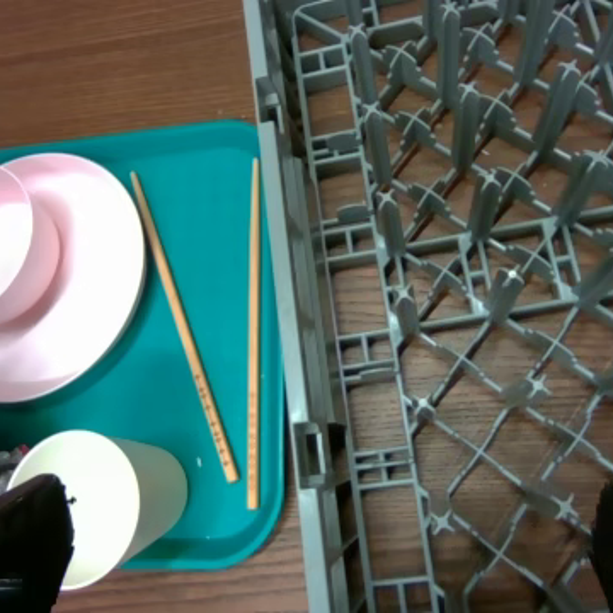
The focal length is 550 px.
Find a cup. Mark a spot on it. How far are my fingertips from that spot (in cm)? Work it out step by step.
Where the fingertips would meet: at (329, 506), depth: about 9.5 cm
Cup: at (121, 475), depth: about 27.6 cm
Forward = object depth - fingertip depth = 27.6 - 9.5 = 18.1 cm
Right of the fingertips: about -10.4 cm
Down from the fingertips: about 5.2 cm
Distance = sqrt(forward^2 + right^2 + down^2) = sqrt(18.1^2 + (-10.4)^2 + 5.2^2) = 21.5 cm
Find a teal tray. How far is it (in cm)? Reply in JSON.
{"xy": [133, 401], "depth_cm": 37.6}
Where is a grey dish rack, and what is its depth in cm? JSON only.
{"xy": [576, 171], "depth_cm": 28.8}
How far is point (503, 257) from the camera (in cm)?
34.7
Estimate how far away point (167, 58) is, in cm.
44.9
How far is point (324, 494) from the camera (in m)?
0.256
